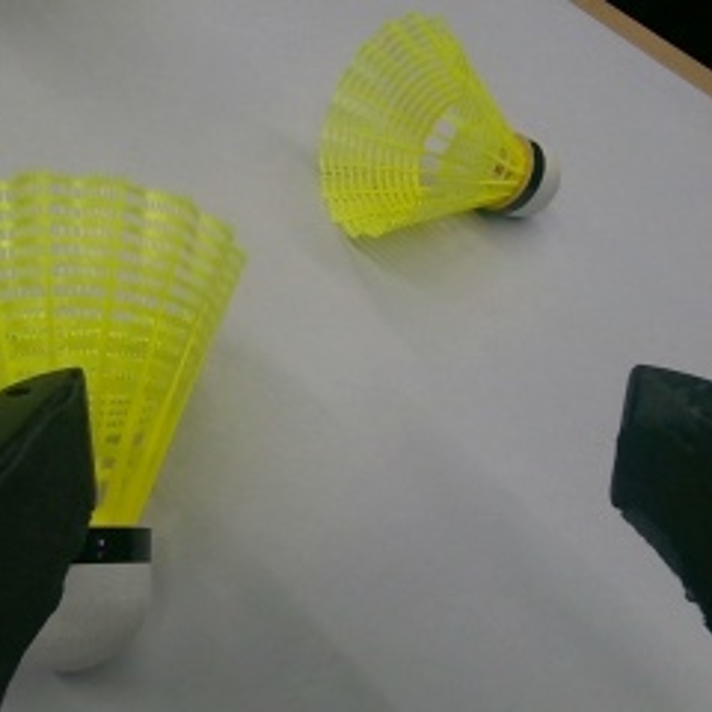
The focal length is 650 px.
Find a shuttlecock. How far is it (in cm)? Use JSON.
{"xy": [428, 158], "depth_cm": 22.7}
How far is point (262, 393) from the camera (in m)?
0.165
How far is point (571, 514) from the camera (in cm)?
16.8
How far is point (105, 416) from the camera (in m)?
0.110
